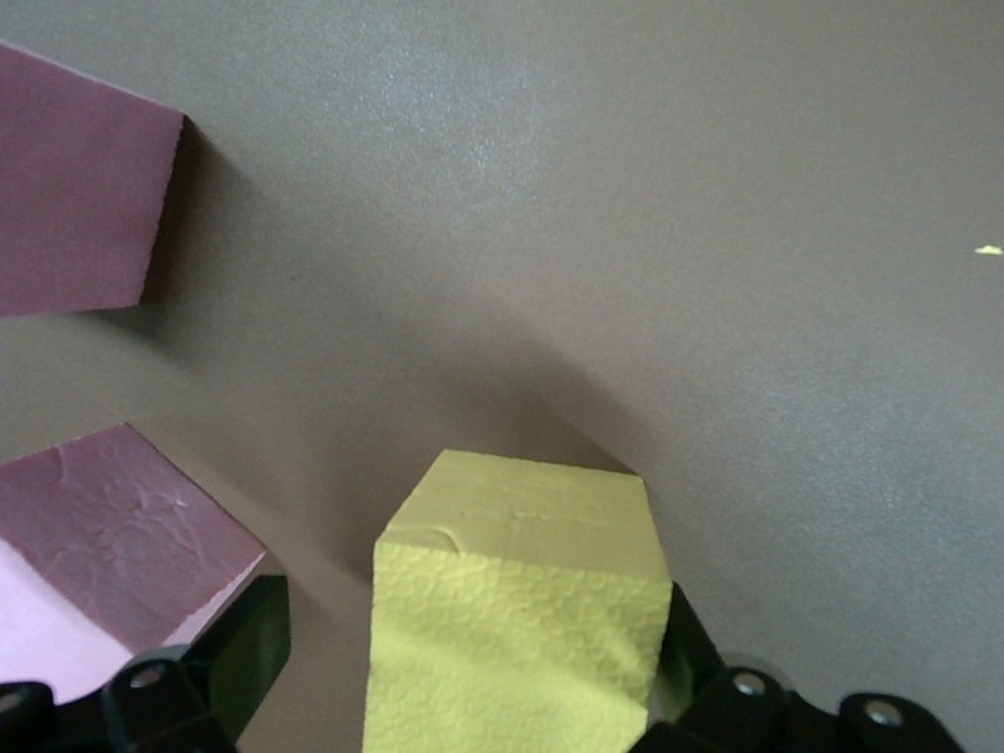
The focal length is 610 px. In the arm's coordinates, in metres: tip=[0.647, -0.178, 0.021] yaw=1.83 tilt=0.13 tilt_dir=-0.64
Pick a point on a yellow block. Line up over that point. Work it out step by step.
Yellow block: pixel (518, 622)
Going straight down, the gripper lands at: (468, 613)
Error right in the picture ≈ 0.017 m
Error up in the picture ≈ 0.021 m
Picture right, in the arm's axes = (cos(yaw), sin(yaw)) = (cos(1.83), sin(1.83)) = (-0.256, 0.967)
Picture up, in the arm's axes = (-sin(yaw), cos(yaw)) = (-0.967, -0.256)
Move = error right · picture right + error up · picture up = 0.017 · (-0.256, 0.967) + 0.021 · (-0.967, -0.256) = (-0.025, 0.011) m
New position = tip + move = (0.647, -0.178) + (-0.025, 0.011) = (0.622, -0.167) m
Length of the move = √((-0.025)² + 0.011²) = 0.027 m
Lined up before the move (within 0.02 m)? 0.027 ≥ 0.02, so no
